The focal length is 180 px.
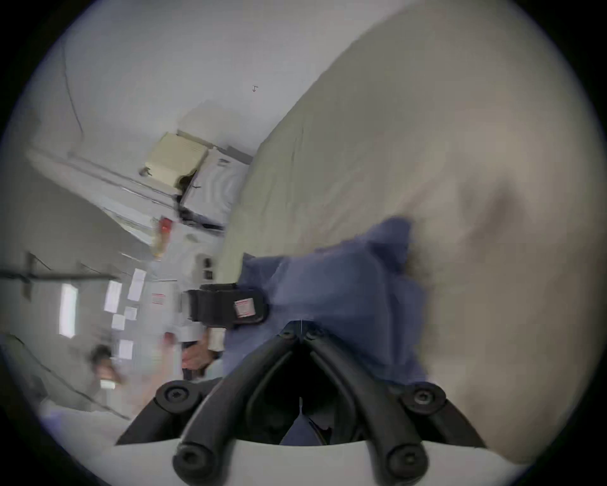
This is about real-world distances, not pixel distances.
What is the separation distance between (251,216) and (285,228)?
0.240m

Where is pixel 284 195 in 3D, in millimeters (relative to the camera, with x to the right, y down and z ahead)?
(-35, -89, 324)

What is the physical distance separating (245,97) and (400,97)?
121.3 centimetres

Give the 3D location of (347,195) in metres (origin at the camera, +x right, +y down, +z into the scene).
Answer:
(0.046, -0.050, 0.181)

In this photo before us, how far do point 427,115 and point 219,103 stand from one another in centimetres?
140.3

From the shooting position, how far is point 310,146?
28.4 centimetres

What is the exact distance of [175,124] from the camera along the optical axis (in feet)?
3.511

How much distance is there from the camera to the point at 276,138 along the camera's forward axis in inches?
21.30

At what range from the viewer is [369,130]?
0.169m

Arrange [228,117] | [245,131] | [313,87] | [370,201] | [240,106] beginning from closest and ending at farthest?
[370,201], [313,87], [240,106], [228,117], [245,131]

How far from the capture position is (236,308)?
0.178m

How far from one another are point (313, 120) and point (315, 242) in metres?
0.266

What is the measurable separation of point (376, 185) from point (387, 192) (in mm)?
16

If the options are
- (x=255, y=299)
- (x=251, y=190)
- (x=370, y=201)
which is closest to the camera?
(x=370, y=201)

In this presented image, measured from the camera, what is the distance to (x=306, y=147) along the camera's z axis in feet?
0.977

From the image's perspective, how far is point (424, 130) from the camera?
110mm

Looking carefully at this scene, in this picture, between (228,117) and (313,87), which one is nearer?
(313,87)

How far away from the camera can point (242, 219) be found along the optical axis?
22.95 inches

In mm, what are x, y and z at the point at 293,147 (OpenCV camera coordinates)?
(-22, -209, 357)

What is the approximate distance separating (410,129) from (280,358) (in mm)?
194

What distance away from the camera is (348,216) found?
0.174m

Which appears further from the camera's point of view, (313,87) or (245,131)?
(245,131)

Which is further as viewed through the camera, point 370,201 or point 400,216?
point 370,201
